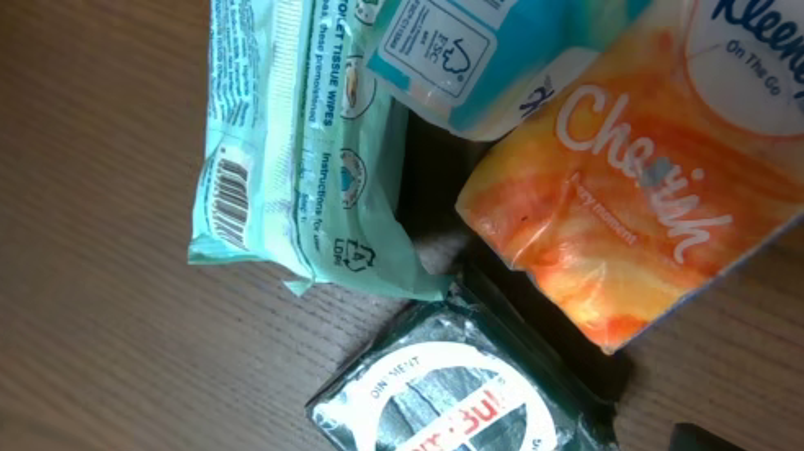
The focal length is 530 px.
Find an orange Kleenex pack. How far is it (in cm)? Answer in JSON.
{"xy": [745, 97], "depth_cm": 9.6}
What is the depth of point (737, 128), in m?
0.10
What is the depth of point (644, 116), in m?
0.10
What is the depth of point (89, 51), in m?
0.17
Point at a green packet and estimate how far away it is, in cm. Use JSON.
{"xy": [306, 125], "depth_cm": 11.4}
